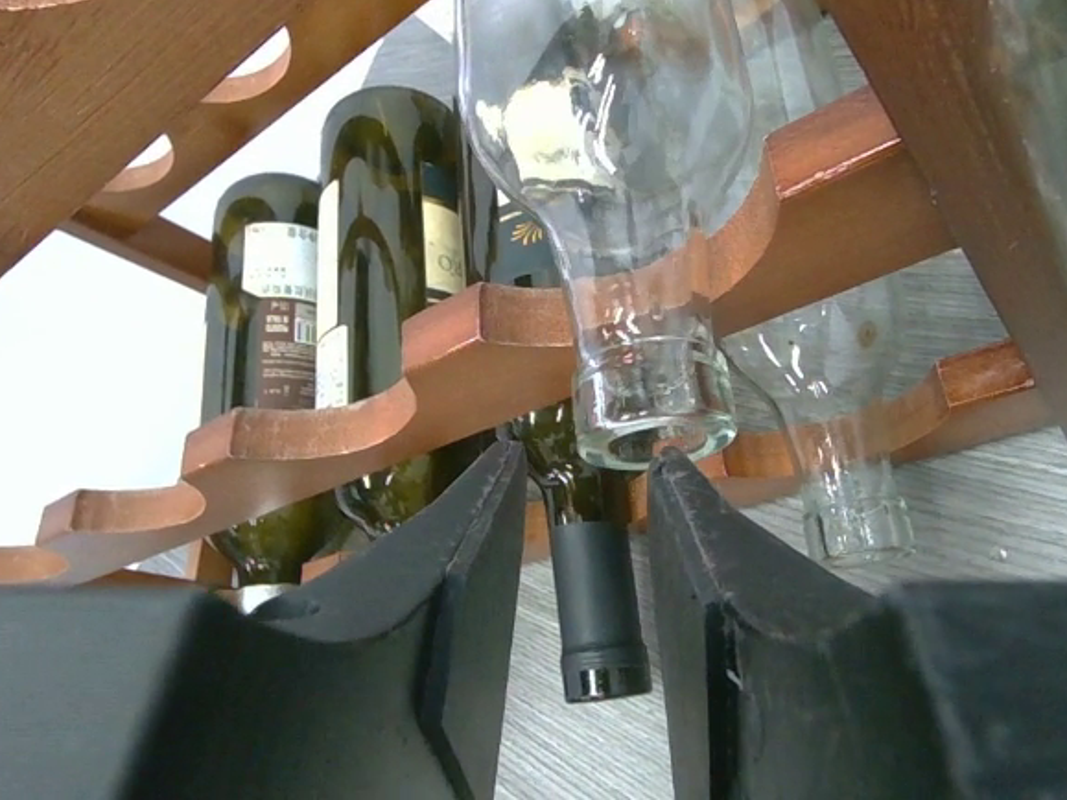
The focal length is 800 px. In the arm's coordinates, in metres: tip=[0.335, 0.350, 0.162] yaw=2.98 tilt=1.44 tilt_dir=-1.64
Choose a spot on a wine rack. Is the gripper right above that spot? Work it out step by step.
Wine rack: at (17, 70)
Where the gripper would land: (580, 463)
Gap right in the picture ≈ -0.021 m
Gap up in the picture ≈ 0.027 m
Picture right, in the arm's axes = (cos(yaw), sin(yaw)) = (cos(2.98), sin(2.98)) = (-0.987, 0.161)
Picture up, in the arm's axes = (-sin(yaw), cos(yaw)) = (-0.161, -0.987)
Move = gap right × picture right + gap up × picture up = -0.021 × (-0.987, 0.161) + 0.027 × (-0.161, -0.987) = (0.016, -0.030) m
Target = tip + move = (0.335, 0.350) + (0.016, -0.030) = (0.351, 0.320) m
Distance to move = √(0.016² + (-0.030)²) = 0.034 m
Lined up (within 0.02 m)? 0.034 ≥ 0.02, so no
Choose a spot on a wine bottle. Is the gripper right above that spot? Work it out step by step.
Wine bottle: at (603, 662)
Where the gripper would land: (580, 463)
Gap right in the picture ≈ -0.074 m, after correcting for the viewing angle (in raw pixels, the point is right of the landing spot)
Gap up in the picture ≈ -0.012 m
Picture right, in the arm's axes = (cos(yaw), sin(yaw)) = (cos(2.98), sin(2.98)) = (-0.987, 0.161)
Picture up, in the arm's axes = (-sin(yaw), cos(yaw)) = (-0.161, -0.987)
Move = gap right × picture right + gap up × picture up = -0.074 × (-0.987, 0.161) + (-0.012) × (-0.161, -0.987) = (0.075, 0.000) m
Target = tip + move = (0.335, 0.350) + (0.075, 0.000) = (0.410, 0.350) m
Distance to move = √(0.075² + 0.000²) = 0.075 m
Lined up (within 0.02 m)? 0.075 ≥ 0.02, so no
